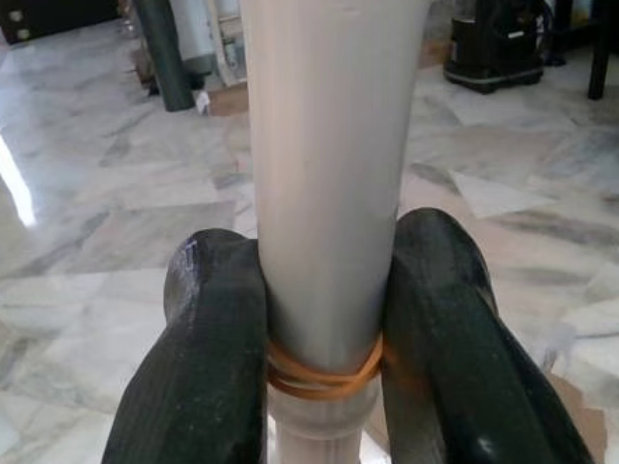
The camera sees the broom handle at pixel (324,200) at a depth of 72 millimetres.
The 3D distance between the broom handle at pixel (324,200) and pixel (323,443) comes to 58 millimetres.
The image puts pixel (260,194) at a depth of 79 millimetres.
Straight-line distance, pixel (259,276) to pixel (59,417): 1097 millimetres.
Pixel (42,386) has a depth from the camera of 1091 millimetres.
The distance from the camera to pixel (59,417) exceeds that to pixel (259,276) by 942 millimetres.
